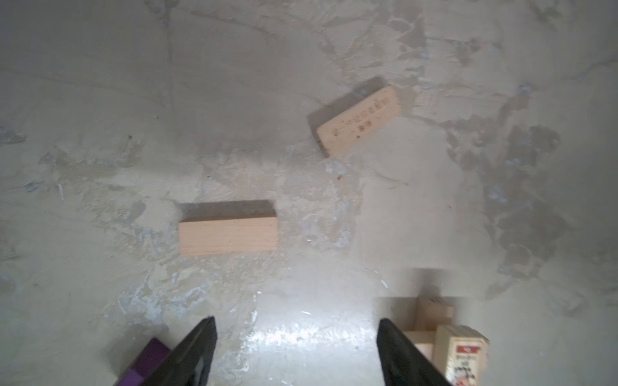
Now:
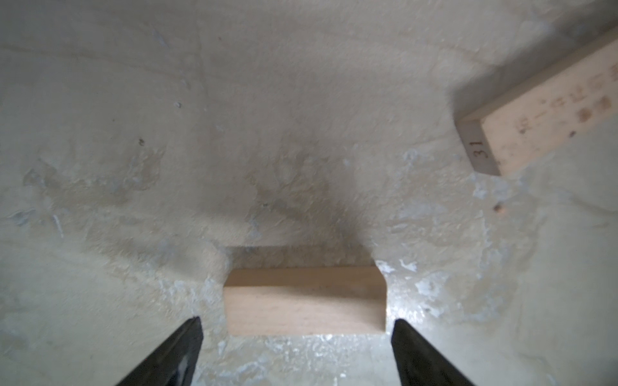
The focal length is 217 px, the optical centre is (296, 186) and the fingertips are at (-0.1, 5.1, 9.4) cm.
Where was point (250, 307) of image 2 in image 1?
[194, 235]
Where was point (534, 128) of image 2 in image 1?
[340, 133]
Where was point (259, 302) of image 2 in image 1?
[201, 231]
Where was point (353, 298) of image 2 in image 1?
[260, 226]
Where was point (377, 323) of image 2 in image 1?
[276, 242]
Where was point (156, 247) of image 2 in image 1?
[132, 205]
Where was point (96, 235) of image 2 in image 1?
[89, 198]
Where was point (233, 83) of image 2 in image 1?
[190, 106]
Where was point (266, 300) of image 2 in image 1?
[205, 230]
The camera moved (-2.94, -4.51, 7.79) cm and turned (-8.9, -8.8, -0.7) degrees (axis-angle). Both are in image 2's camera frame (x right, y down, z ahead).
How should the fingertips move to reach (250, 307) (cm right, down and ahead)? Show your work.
Same point in image 1: (194, 235)
Lens distortion: small
With the camera's turn undone = (194, 235) rotated by (8.9, 8.8, 0.7) degrees = (234, 198)
Disparity in y = 198 − 307 = -109 px
Pixels from centre = 198 − 186 = 12 px
Depth = (focal length × move down − pixels from centre × move ahead) ÷ disparity = (217 × (-4.51) − 12 × 7.79) ÷ (-109) = (-978.67 − 93.48) ÷ (-109) = -1072.15 ÷ (-109) = 9.8 cm
Right of the camera ≈ -2.1 cm
Down from the camera ≈ 5.1 cm
Offset = (right, down, depth) − fingertips = (-2.1, 5.1, 9.8) − (-0.1, 5.1, 9.4) = (-2.0, 0.0, 0.4) cm
Would the fingertips close on that exact spot? maybe
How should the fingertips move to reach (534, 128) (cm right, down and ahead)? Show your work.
Same point in image 1: (340, 133)
Lens distortion: small
With the camera's turn undone = (340, 133) rotated by (8.9, 8.8, 0.7) degrees = (381, 93)
Disparity in x = 381 − 534 = -153 px
Pixels from centre = 381 − 296 = 85 px
Depth = (focal length × move right − pixels from centre × move ahead) ÷ disparity = (217 × (-2.94) − 85 × 7.79) ÷ (-153) = (-637.98 − 662.15) ÷ (-153) = -1300.13 ÷ (-153) = 8.5 cm
Right of the camera ≈ 9.4 cm
Down from the camera ≈ -2.1 cm
Offset = (right, down, depth) − fingertips = (9.4, -2.1, 8.5) − (-0.1, 5.1, 9.4) = (9.5, -7.2, -0.9) cm
Would the fingertips close on that exact spot? no
